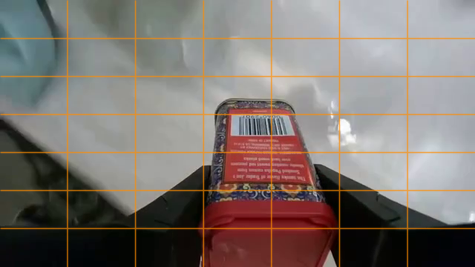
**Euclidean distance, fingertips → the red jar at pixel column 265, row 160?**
23 millimetres.

